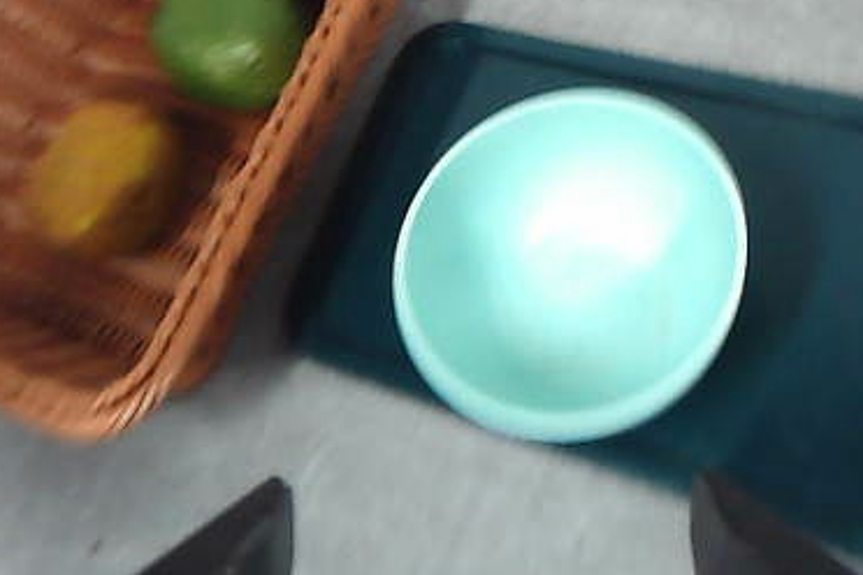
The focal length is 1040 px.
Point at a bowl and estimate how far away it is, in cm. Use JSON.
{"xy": [569, 267], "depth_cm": 40.3}
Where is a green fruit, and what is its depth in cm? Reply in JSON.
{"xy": [228, 35], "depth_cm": 42.8}
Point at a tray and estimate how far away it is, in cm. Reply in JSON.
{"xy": [852, 395], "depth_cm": 36.0}
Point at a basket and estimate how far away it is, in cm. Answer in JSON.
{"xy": [75, 344], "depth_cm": 44.8}
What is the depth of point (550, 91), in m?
0.442
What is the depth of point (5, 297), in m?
0.477
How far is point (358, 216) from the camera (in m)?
0.446
